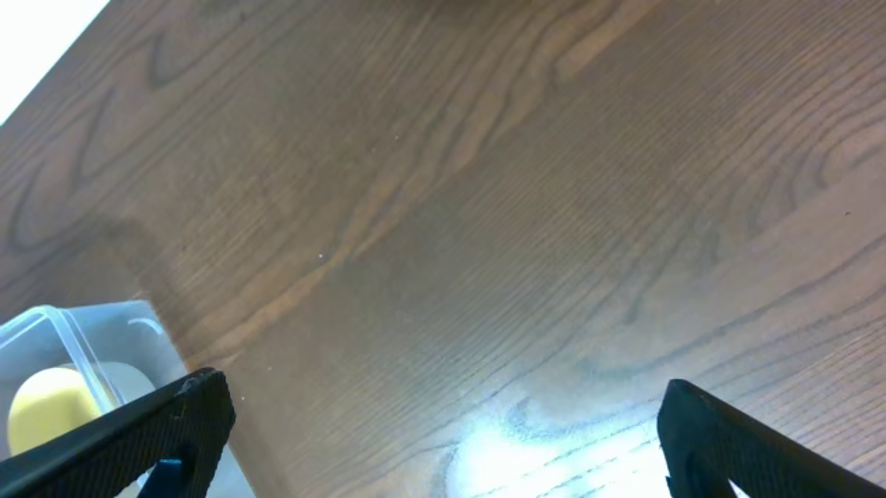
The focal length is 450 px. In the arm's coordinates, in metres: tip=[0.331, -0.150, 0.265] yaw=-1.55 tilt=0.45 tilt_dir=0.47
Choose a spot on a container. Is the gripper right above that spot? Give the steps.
Container: pixel (105, 339)
Spot straight below the gripper: (509, 281)
Error right in the image ≈ -0.339 m
Error up in the image ≈ -0.055 m
Image right, in the arm's axes = (cos(yaw), sin(yaw)) = (cos(-1.55), sin(-1.55)) = (0.021, -1.000)
Image up, in the arm's axes = (-sin(yaw), cos(yaw)) = (1.000, 0.021)
Move = error right · image right + error up · image up = -0.339 · (0.021, -1.000) + (-0.055) · (1.000, 0.021) = (-0.062, 0.338) m
Goal = tip + move = (0.331, -0.150) + (-0.062, 0.338) = (0.269, 0.188) m
Distance to move = √((-0.062)² + 0.338²) = 0.344 m
Lined up (within 0.02 m)? 0.344 ≥ 0.02, so no
